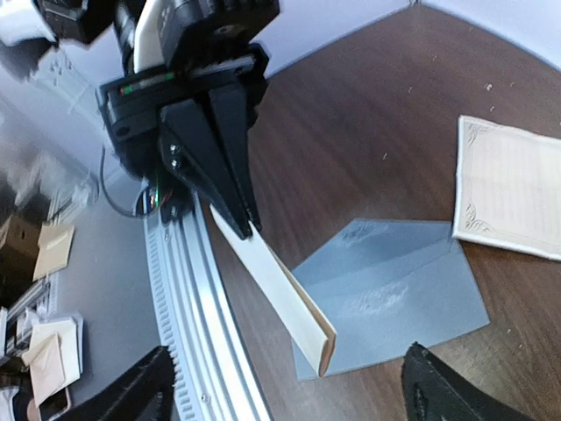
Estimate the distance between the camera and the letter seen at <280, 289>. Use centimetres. 15.1
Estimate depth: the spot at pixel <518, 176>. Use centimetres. 30.2
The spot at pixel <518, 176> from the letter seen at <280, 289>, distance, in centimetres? 35.1
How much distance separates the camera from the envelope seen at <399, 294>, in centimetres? 30.5
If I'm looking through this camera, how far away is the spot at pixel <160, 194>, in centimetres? 53.5
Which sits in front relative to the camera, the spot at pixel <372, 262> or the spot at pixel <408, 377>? spot at pixel <408, 377>
